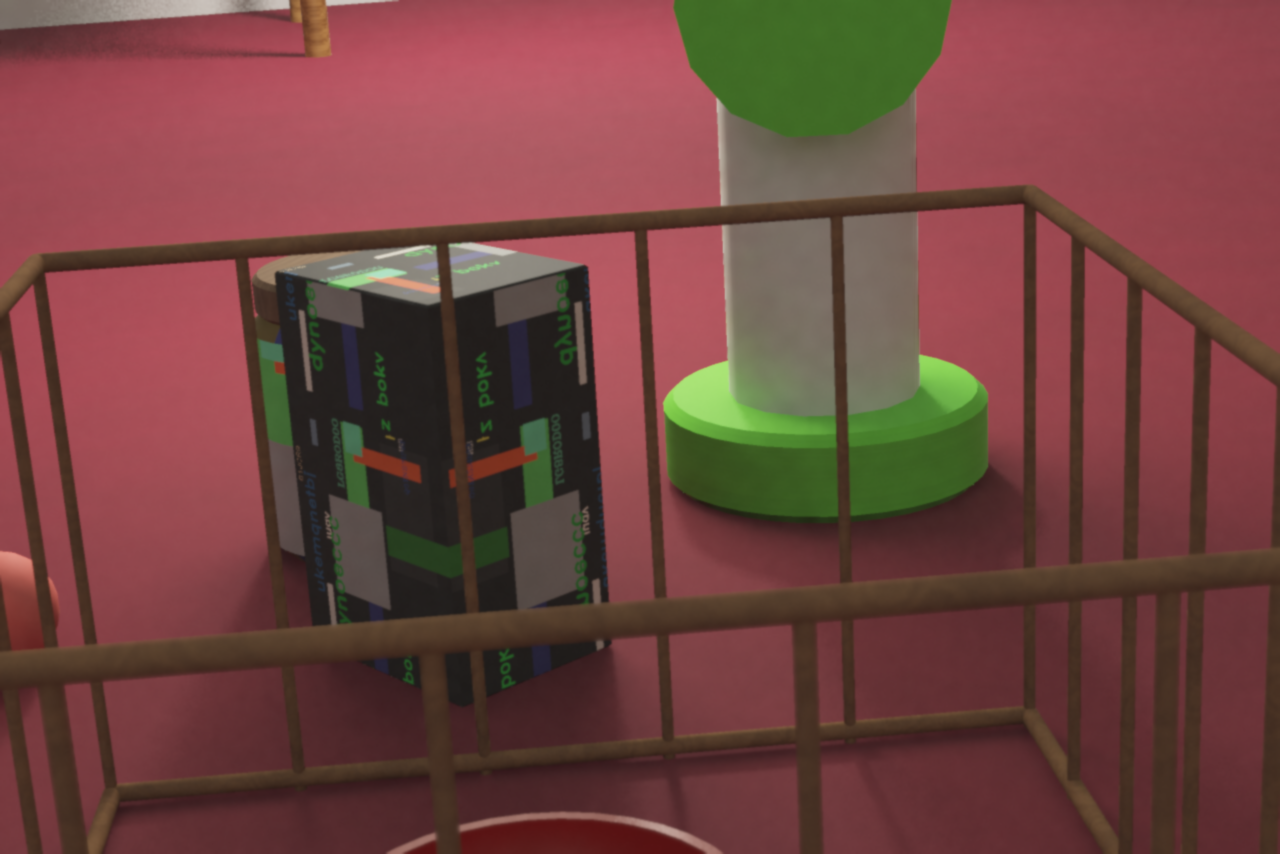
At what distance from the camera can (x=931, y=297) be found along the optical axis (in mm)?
1109

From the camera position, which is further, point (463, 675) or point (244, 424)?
point (244, 424)

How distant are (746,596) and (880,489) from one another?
1.611ft

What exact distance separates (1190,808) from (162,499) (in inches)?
19.87

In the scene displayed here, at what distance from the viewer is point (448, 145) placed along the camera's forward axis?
1.662 meters

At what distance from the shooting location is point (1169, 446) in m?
0.852

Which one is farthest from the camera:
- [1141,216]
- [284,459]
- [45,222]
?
[45,222]

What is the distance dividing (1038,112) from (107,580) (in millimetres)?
1071

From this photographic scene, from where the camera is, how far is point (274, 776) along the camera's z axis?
597mm

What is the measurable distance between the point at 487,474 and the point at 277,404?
0.478ft

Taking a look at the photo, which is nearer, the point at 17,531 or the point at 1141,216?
the point at 17,531

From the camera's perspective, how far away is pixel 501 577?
0.648m

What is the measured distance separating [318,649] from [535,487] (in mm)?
360

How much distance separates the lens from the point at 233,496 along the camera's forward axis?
2.807 ft

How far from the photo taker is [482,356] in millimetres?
627

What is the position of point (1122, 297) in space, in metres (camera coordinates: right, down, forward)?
(0.250, -0.067, 1.088)

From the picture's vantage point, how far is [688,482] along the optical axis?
0.814 metres

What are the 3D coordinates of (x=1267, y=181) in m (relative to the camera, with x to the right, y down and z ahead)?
(0.404, -0.158, 1.353)

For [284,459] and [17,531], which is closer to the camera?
[284,459]

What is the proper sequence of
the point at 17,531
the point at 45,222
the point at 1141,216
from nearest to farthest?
1. the point at 17,531
2. the point at 1141,216
3. the point at 45,222

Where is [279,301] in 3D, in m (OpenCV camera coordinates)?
(-0.114, -0.040, 0.666)

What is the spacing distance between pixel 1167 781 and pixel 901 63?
46.9 centimetres

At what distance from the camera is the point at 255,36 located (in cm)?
249.2
